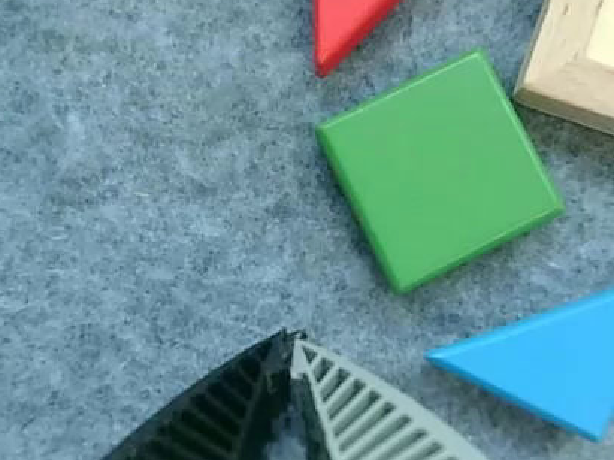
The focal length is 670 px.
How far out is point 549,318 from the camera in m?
0.122

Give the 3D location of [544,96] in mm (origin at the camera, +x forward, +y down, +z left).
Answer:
(126, -25, -44)

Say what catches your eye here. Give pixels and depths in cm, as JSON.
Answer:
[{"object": "green square", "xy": [439, 171], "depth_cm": 12.5}]

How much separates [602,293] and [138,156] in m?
0.095

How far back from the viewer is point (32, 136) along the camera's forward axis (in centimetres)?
14.2

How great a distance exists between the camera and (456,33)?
13.7 cm

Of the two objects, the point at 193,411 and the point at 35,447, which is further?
the point at 35,447

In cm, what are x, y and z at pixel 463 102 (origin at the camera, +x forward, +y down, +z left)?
(12.6, -2.4, -2.9)

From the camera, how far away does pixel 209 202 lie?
13.8cm

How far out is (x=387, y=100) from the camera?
5.01 inches

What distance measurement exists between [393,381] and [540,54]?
0.068 metres

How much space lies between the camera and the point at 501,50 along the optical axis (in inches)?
5.35

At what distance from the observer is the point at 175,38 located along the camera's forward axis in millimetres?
141

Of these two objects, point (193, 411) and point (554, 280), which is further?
point (554, 280)

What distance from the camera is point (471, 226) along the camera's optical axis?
0.124 meters

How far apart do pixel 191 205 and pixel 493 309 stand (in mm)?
64

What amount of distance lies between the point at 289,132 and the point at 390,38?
28 mm
